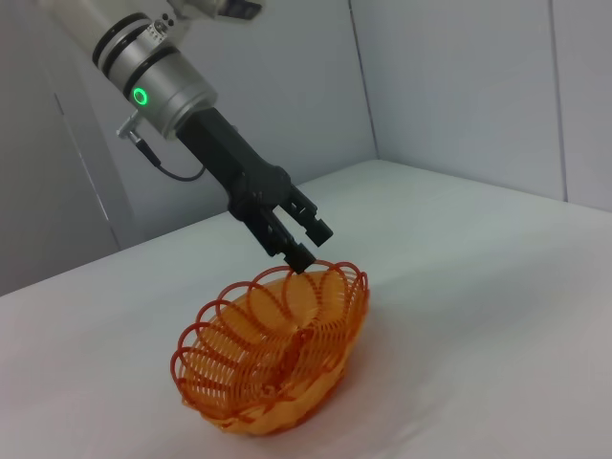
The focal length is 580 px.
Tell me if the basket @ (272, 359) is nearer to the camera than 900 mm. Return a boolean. True
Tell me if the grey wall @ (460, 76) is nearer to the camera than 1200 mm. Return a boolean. True
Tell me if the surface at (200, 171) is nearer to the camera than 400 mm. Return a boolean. False
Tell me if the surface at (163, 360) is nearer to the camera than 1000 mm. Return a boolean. True
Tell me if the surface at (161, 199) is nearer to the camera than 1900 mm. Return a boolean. True
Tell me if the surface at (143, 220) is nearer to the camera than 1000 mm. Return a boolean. True
